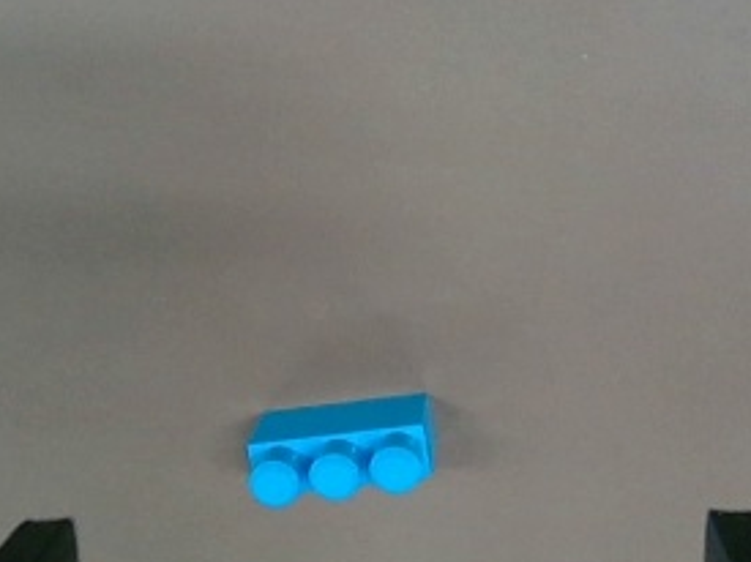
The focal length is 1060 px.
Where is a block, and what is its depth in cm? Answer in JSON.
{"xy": [350, 448], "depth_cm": 54.9}
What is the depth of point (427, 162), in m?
0.558
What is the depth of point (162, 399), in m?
0.591
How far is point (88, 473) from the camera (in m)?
0.602
